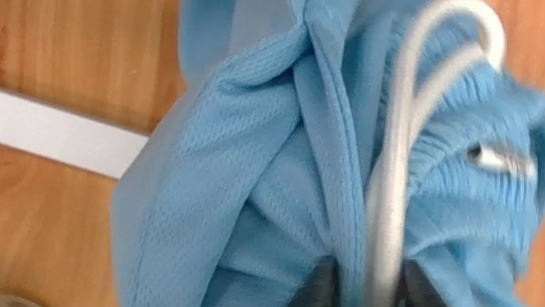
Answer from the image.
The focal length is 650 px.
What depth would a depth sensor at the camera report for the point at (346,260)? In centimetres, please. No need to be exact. Approximately 13 cm
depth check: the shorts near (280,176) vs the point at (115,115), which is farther The point at (115,115)
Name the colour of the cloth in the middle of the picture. Light blue
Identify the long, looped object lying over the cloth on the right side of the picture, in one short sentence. It is a white cord that looks like a drawstring.
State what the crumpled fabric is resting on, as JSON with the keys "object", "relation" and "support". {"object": "crumpled fabric", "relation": "on", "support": "wood-grain surface"}
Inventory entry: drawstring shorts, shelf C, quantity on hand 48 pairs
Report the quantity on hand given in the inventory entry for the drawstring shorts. 48 pairs
